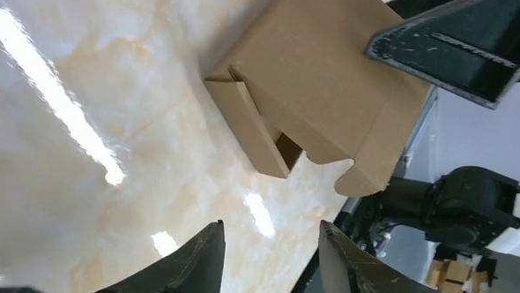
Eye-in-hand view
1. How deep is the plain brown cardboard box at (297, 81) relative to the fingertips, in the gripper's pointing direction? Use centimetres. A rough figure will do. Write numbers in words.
Eight centimetres.
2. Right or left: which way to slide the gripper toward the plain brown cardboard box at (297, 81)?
Right.
